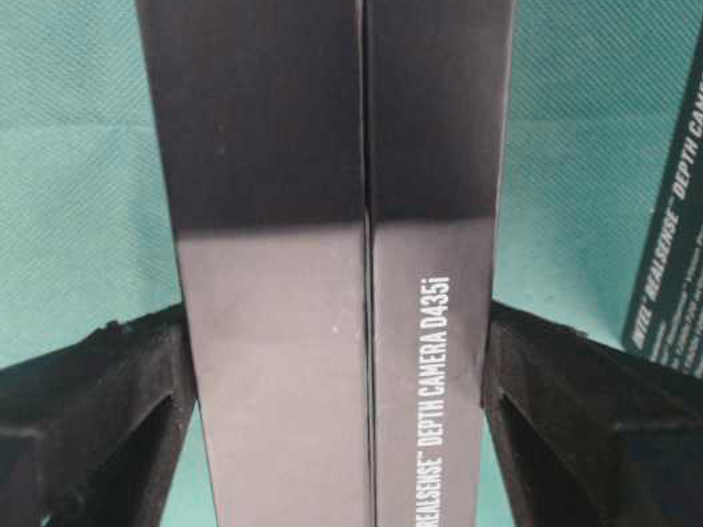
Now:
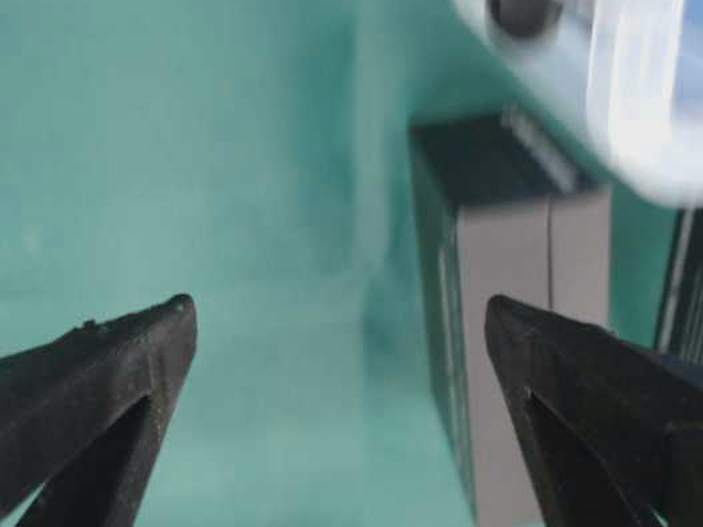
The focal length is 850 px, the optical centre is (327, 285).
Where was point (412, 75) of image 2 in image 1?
out of view
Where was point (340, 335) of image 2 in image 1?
[92, 251]
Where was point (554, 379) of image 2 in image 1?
on the gripper
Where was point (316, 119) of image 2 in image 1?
out of view
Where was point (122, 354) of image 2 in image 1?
on the gripper
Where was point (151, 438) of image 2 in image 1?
on the gripper
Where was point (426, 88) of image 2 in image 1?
out of view
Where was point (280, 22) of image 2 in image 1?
out of view
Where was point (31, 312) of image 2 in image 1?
out of view
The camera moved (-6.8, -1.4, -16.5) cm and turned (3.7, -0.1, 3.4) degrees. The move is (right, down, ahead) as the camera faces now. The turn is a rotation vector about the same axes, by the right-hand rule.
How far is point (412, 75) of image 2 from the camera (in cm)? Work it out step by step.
Same point in image 1: out of view, so can't triangulate
Estimated depth ≈ 33.6 cm
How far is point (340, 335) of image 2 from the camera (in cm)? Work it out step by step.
Same point in image 1: (92, 251)
Lens distortion: small
With the camera's turn undone = (92, 251) rotated by (-3.7, 0.1, -3.4) degrees = (94, 320)
Parallax in x = 94 − 340 = -246 px
Pixels from centre = 94 − 327 = -233 px
Depth = (focal length × move right − pixels from centre × move ahead) ÷ parallax = (850 × (-6.8) − (-233) × (-16.5)) ÷ (-246) = (-5780 − 3844.5) ÷ (-246) = -9624.5 ÷ (-246) = 39.1 cm
